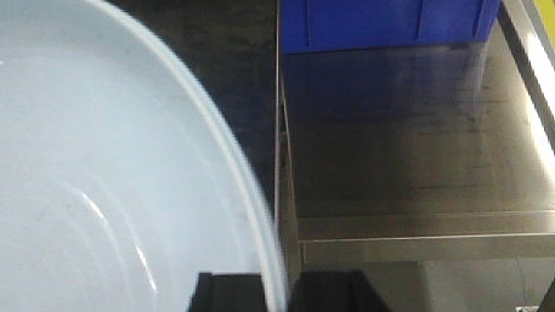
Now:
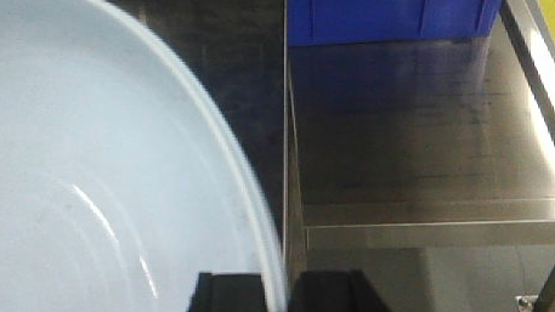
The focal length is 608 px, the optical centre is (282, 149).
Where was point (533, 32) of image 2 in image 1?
[532, 38]
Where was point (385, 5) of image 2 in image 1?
[382, 12]
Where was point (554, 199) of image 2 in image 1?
out of view
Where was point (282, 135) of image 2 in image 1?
[274, 161]
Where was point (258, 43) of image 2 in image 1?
[249, 61]
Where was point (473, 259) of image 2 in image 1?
[471, 267]
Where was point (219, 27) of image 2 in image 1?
[209, 44]
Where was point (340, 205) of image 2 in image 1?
[337, 218]
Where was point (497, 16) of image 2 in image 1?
[495, 21]
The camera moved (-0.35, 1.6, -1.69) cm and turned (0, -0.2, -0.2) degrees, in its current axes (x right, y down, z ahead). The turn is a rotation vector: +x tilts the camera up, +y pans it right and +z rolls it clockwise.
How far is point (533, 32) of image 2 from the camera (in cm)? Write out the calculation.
Same point in image 1: (532, 38)
Lens distortion: small
Corrected for the turn = (532, 38) rotated by (0, 0.2, 0.2) degrees = (535, 39)
Shift in y = 39 - 32 = 7 px, too small to triangulate
Depth ≈ 106.8 cm
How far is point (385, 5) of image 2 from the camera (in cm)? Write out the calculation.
Same point in image 1: (382, 12)
Lens distortion: small
Corrected for the turn = (382, 12) rotated by (0, 0.2, 0.2) degrees = (385, 12)
Shift in y = 12 - 5 = 7 px, too small to triangulate
Depth ≈ 105.6 cm
